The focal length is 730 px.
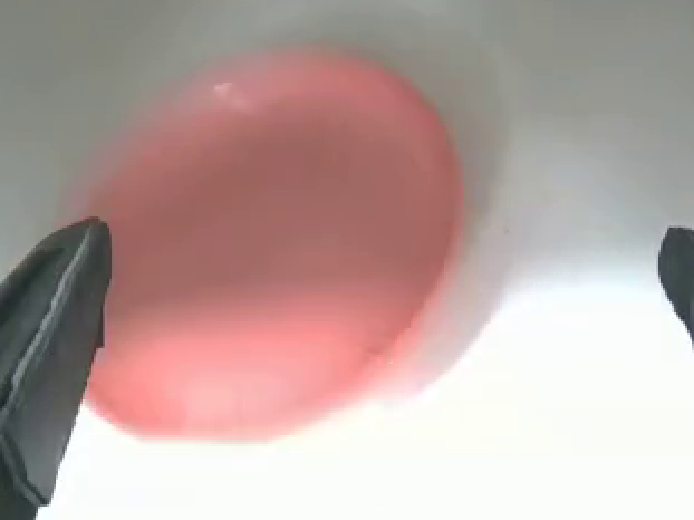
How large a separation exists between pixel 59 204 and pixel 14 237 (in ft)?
0.085

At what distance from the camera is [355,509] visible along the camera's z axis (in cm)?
22.8

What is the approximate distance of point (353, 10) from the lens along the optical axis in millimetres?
385

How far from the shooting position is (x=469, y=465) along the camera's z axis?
22.8 centimetres

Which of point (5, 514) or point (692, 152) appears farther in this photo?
point (692, 152)

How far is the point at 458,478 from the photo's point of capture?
0.226 metres

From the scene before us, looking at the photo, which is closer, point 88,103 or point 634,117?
point 634,117

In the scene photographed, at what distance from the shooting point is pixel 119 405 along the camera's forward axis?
26.8cm

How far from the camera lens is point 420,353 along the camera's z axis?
0.257 metres

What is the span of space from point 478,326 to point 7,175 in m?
0.262

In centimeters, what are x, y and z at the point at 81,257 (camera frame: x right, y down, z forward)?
(-4.1, 0.0, 11.3)

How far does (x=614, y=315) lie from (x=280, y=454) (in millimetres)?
122

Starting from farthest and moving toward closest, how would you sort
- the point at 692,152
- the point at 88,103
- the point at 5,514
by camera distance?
the point at 88,103, the point at 692,152, the point at 5,514

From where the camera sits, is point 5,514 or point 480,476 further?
point 480,476

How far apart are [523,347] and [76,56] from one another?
0.317 metres

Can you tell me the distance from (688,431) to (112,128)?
29.9 centimetres

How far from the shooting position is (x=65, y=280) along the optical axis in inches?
4.29

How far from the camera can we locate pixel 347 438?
244 millimetres

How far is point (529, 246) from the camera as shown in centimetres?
27.2

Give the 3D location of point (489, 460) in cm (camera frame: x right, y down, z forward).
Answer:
(4.4, 6.2, 22.7)

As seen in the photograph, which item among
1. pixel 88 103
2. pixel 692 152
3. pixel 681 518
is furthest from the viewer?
pixel 88 103

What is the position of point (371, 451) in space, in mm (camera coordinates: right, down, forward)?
(8, 63, 239)
